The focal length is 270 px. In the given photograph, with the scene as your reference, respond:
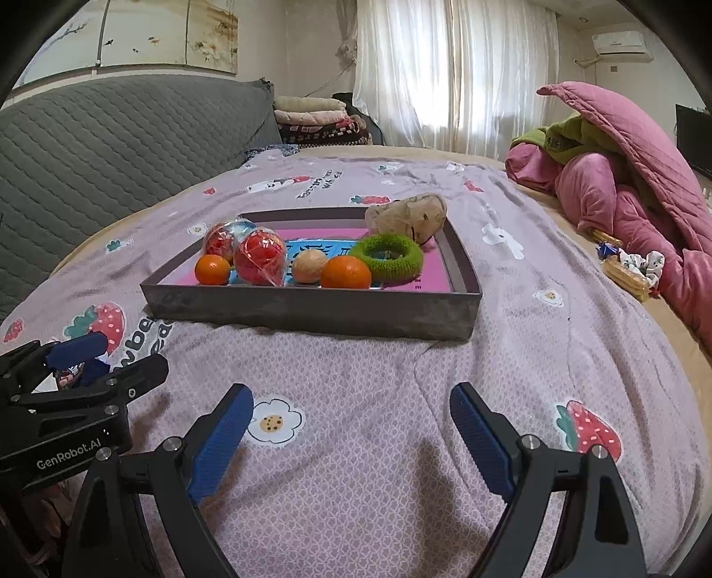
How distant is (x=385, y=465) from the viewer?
0.122m

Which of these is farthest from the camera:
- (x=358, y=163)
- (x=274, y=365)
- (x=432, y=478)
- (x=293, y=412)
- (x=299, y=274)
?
(x=358, y=163)

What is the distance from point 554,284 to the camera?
0.249 m

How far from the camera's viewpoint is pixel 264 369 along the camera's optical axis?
0.569 ft

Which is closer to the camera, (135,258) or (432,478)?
(432,478)

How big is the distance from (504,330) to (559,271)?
17.5 cm

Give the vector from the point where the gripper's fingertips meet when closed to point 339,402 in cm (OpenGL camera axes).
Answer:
(-1.0, -1.7, -2.5)

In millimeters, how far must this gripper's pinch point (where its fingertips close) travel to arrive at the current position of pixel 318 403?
38

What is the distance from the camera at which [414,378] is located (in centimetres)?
16.4

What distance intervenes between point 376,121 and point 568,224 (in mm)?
2416

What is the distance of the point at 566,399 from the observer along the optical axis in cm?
13.5

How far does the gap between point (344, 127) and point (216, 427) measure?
2.068 meters

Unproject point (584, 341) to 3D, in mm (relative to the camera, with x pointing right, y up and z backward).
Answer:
(204, -27, -177)

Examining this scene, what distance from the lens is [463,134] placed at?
7.035 ft

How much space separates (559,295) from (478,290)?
0.146 meters

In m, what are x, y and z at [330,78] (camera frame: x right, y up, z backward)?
(-0.233, 2.336, -1.989)

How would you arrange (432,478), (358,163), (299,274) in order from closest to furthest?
(432,478), (299,274), (358,163)

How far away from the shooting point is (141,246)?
36.6 centimetres

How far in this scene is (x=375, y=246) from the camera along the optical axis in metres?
0.277

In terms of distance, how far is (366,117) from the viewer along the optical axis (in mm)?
2123

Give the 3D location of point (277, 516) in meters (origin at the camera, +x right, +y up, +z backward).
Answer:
(-0.036, -0.097, -0.099)

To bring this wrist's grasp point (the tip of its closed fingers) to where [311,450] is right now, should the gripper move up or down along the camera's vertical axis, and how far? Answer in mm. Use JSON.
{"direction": "down", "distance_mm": 37}

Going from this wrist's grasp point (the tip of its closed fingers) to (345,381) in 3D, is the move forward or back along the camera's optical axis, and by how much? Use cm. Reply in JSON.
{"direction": "forward", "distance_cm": 3.6}

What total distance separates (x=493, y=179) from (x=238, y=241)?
0.729 metres

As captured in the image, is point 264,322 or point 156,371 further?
point 264,322

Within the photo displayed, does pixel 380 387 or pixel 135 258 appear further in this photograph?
pixel 135 258

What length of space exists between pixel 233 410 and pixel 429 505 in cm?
9.8
